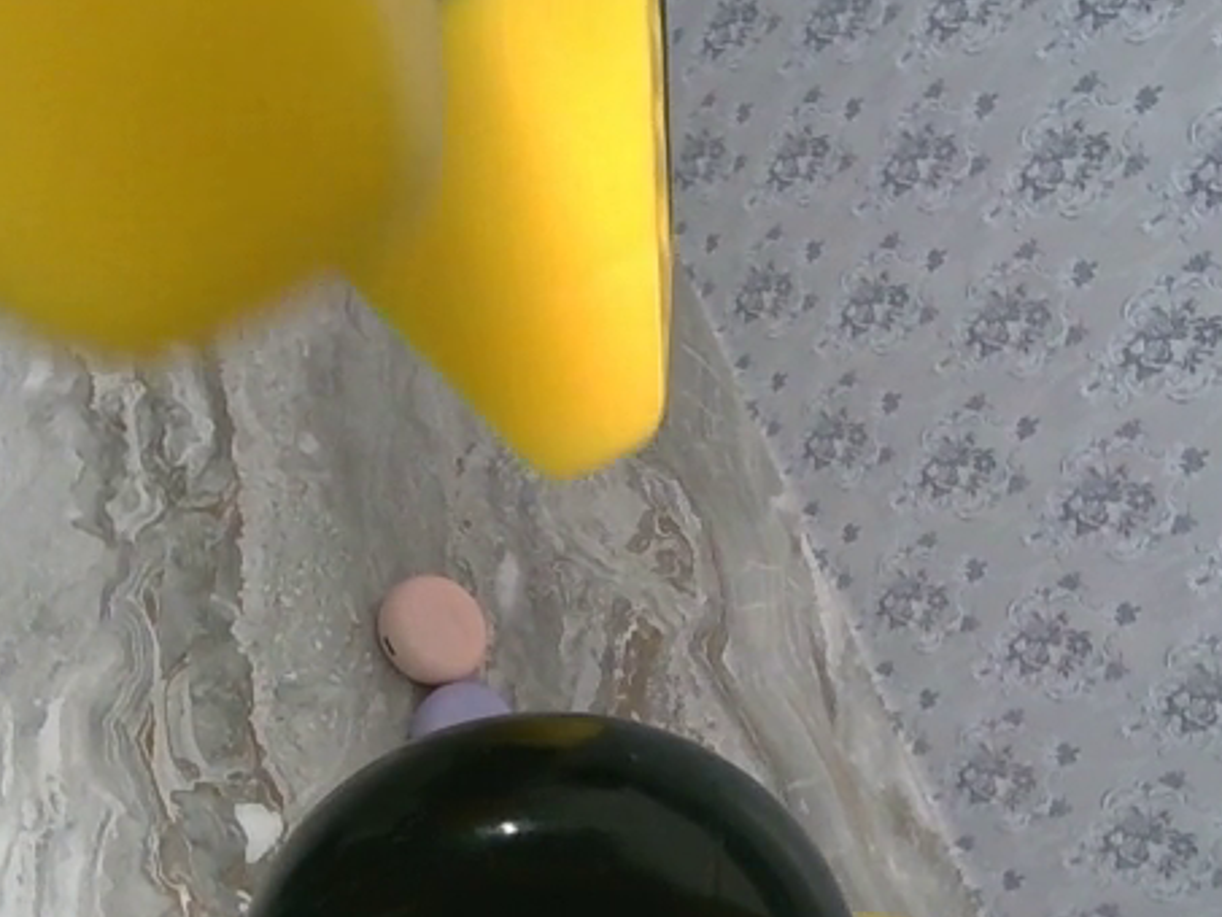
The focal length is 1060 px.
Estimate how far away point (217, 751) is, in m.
0.393
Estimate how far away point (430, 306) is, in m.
0.109
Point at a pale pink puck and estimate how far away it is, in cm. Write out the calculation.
Pixel: (430, 616)
Endpoints: (432, 575), (432, 683)
Size in pixels = 683 − 575 = 108 px
Physical size ≈ 4.8 cm
Depth = focal length × physical size / size in pixels = 1060 × 4.8 / 108 = 47.1 cm
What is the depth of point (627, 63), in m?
0.096
